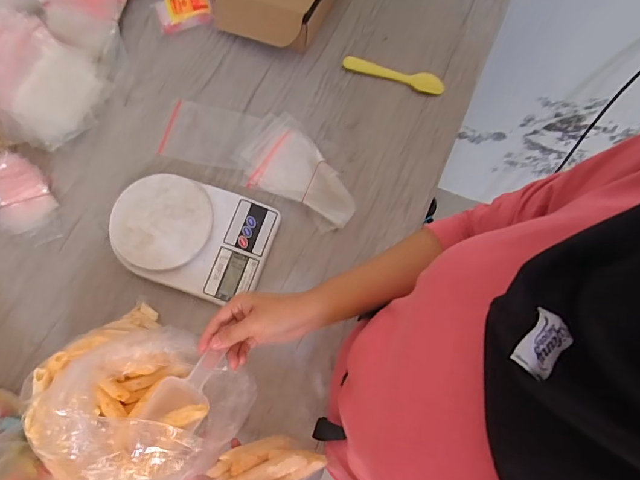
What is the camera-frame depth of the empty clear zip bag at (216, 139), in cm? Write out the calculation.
Edges: (168, 119), (251, 139)
Actual size across the line of sight ≈ 12.6 cm
Size in pixels = √((251 − 168)² + (139 − 119)²) = 85 px
Focal length ≈ 390 px
Depth = focal length × actual size ÷ size in pixels = 390 × 12.6 ÷ 85 = 57.8 cm
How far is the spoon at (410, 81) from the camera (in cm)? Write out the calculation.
Edges: (343, 58), (444, 88)
Actual size across the line of sight ≈ 16.0 cm
Size in pixels = √((444 − 343)² + (88 − 58)²) = 105 px
Depth = focal length × actual size ÷ size in pixels = 390 × 16.0 ÷ 105 = 59.4 cm
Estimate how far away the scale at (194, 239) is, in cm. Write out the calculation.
Edges: (111, 209), (265, 263)
Actual size across the line of sight ≈ 21.5 cm
Size in pixels = √((265 − 111)² + (263 − 209)²) = 163 px
Depth = focal length × actual size ÷ size in pixels = 390 × 21.5 ÷ 163 = 51.4 cm
